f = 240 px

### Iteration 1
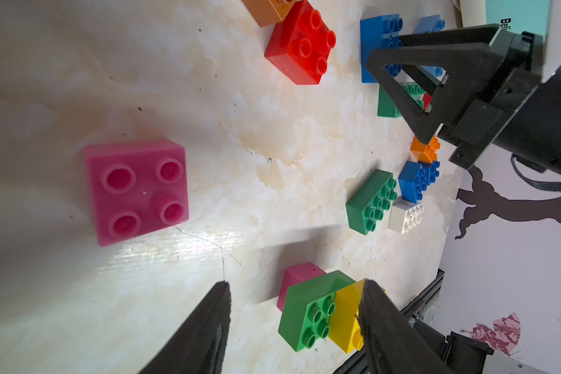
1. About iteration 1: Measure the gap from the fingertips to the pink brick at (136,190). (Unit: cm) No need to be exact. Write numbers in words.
Seven centimetres.

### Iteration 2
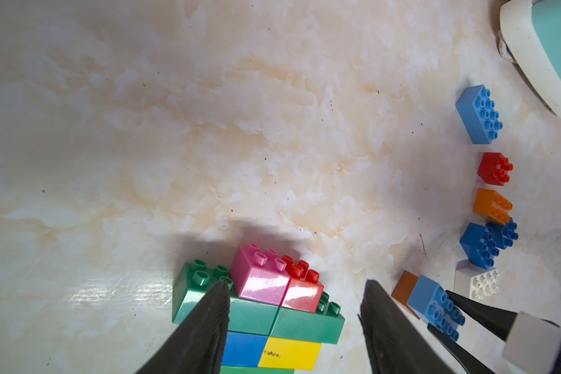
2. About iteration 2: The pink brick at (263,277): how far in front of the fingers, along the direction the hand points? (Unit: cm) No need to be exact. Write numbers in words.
Four centimetres.
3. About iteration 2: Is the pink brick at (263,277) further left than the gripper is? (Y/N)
Y.
